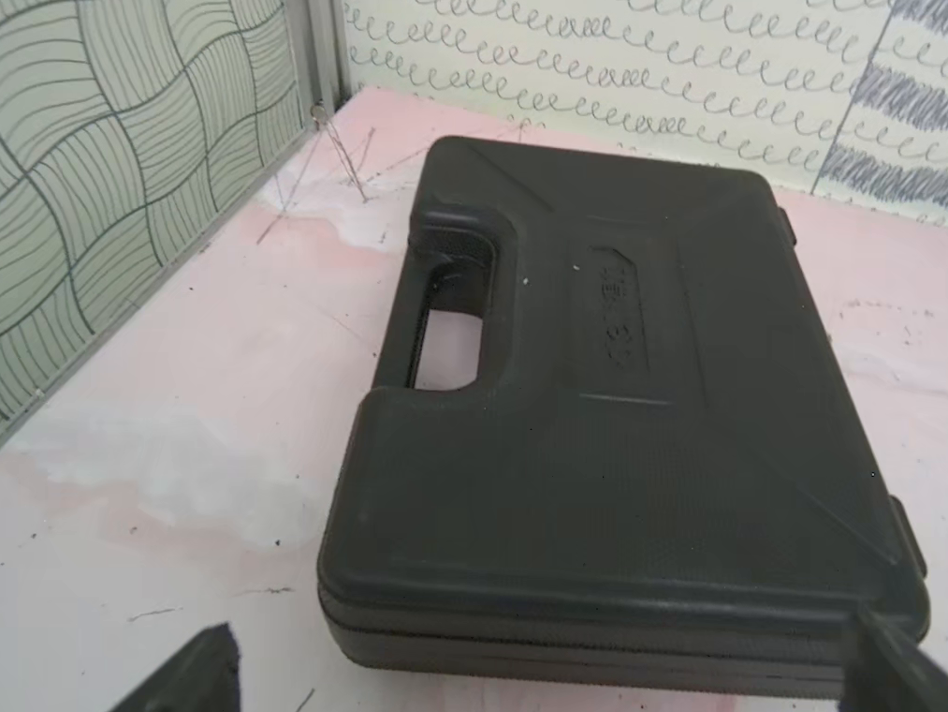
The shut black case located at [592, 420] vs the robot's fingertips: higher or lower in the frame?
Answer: In the frame, the shut black case located at [592, 420] appears higher than the robot's fingertips.
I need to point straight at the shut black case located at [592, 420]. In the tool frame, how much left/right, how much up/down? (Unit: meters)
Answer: To center the shut black case located at [592, 420] on the tool axis, the gripper moves 0.017 m to the right and 0.042 m down.
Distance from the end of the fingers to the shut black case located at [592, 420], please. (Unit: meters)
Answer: About 0.122 m from the shut black case located at [592, 420].
